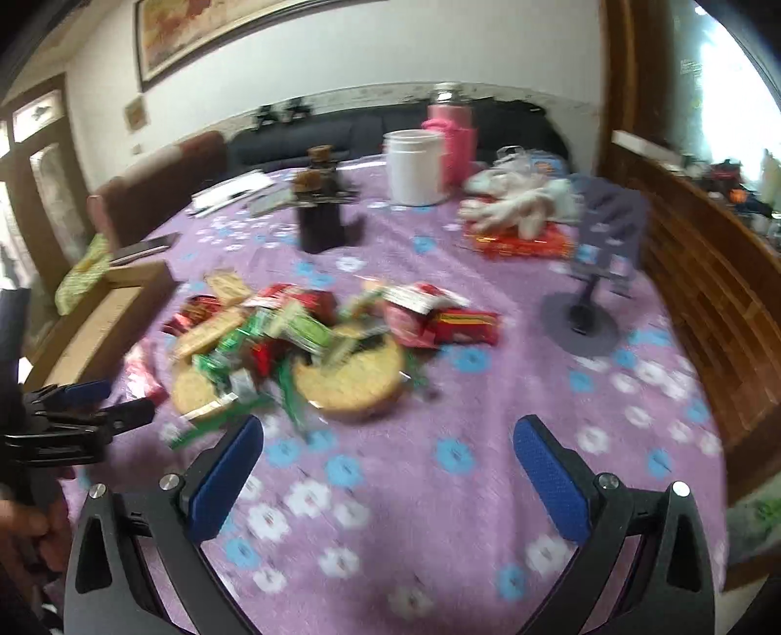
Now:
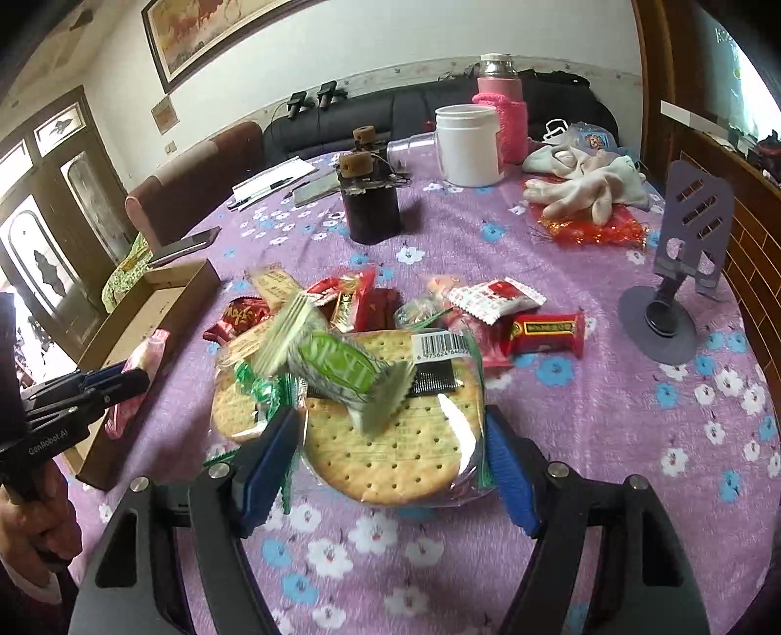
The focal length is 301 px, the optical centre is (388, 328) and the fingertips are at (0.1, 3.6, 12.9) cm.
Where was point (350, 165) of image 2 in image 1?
[304, 180]
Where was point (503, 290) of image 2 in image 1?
[429, 289]
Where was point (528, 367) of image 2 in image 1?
[446, 355]
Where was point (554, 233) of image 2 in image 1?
[483, 246]
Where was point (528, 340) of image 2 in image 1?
[446, 331]
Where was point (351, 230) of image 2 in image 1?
[299, 241]
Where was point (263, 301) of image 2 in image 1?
[216, 299]
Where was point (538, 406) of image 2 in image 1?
[453, 388]
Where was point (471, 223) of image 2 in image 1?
[406, 237]
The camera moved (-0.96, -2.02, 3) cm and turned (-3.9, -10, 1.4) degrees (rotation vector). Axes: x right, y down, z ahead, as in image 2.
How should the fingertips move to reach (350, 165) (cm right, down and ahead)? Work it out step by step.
In image 1: (304, 180)
Lens distortion: too large to triangulate
Depth by eye ≈ 26.9 cm
Right of the camera ≈ -3.8 cm
Down from the camera ≈ -16.4 cm
Offset = (right, down, depth) − fingertips = (-3.8, -16.4, 26.9) − (0.1, 3.6, 12.9) = (-3.9, -20.0, 14.0) cm
Between the fingers? no
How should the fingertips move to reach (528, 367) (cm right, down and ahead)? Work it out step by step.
In image 1: (446, 355)
Lens distortion: small
With the camera's turn undone = (446, 355) rotated by (3.9, 10, -1.4) degrees = (503, 333)
Disparity in y = 333 − 367 = -34 px
Pixels from centre = 333 − 328 = 5 px
Depth = (focal length × move down − pixels from centre × move ahead) / disparity = (301 × (-2.02) − 5 × 3) / (-34) = (-608.02 − 15) / (-34) = -623.02 / (-34) = 18.3 cm
Right of the camera ≈ 9.3 cm
Down from the camera ≈ 2.5 cm
Offset = (right, down, depth) − fingertips = (9.3, 2.5, 18.3) − (0.1, 3.6, 12.9) = (9.2, -1.1, 5.4) cm
Between the fingers? no
